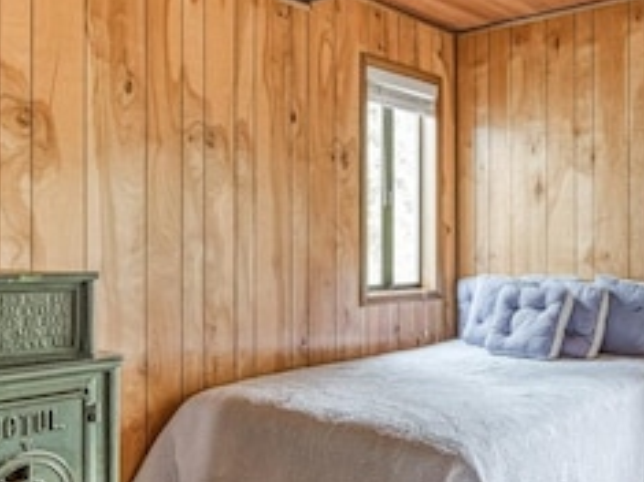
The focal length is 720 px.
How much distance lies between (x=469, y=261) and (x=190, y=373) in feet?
6.22

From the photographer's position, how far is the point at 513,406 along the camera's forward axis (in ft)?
7.83

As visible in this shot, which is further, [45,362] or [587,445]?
[587,445]

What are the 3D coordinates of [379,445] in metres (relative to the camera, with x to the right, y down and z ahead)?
(0.19, 0.61, 2.16)

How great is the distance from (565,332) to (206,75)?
2.00 meters

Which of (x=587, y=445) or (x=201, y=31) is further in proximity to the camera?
(x=201, y=31)

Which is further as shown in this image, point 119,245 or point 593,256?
point 593,256

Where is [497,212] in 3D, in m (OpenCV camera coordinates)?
(1.04, -0.17, 4.05)

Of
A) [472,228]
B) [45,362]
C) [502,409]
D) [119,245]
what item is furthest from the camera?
[472,228]

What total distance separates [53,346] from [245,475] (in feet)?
4.25

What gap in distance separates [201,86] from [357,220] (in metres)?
1.06

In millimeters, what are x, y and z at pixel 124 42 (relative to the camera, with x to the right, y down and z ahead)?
(-695, -737, 2803)

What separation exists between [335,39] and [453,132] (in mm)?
1054

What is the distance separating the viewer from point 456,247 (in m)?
4.26

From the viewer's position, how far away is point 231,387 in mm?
2828

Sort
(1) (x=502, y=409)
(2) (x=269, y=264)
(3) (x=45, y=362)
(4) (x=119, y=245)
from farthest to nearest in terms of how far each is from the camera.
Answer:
(2) (x=269, y=264), (4) (x=119, y=245), (1) (x=502, y=409), (3) (x=45, y=362)

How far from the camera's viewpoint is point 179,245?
9.74 ft

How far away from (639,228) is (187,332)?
2.19 m

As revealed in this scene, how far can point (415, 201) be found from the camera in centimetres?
412

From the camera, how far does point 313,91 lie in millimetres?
3440

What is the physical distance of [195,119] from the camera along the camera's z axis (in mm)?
3005

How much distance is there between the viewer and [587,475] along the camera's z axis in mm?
2411

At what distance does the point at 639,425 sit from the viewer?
284 centimetres
